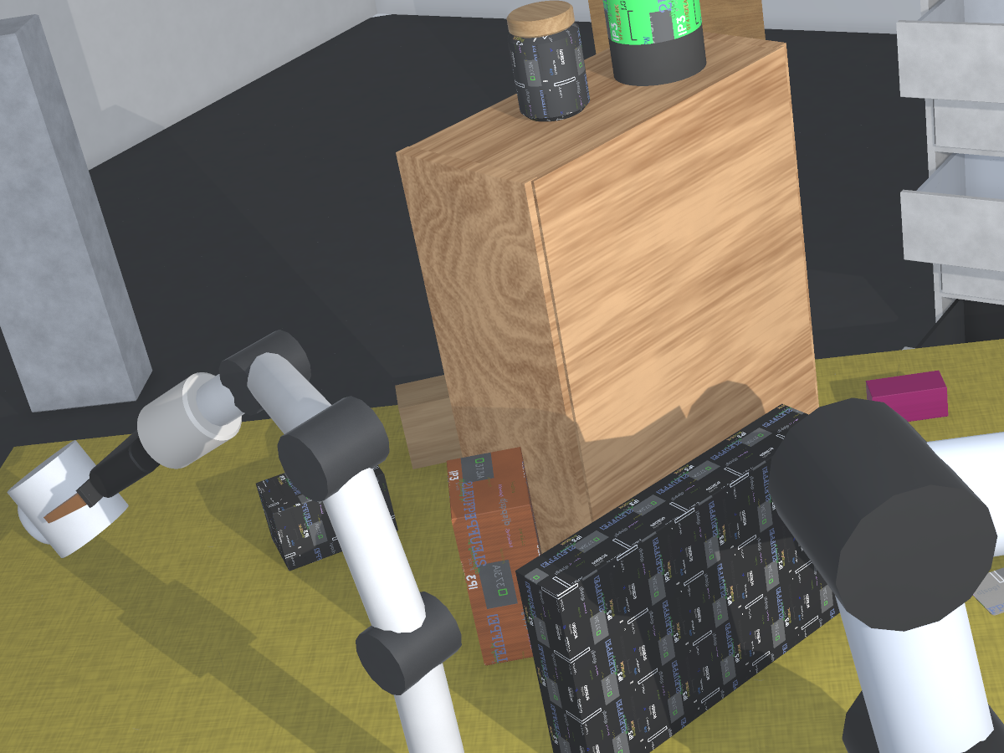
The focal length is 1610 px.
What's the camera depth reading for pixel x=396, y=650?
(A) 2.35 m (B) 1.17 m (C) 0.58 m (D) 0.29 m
B
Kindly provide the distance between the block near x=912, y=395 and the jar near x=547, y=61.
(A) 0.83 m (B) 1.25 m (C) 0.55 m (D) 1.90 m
C
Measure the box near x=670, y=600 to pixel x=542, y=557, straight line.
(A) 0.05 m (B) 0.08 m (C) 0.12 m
C
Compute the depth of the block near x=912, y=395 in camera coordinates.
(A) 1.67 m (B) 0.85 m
A
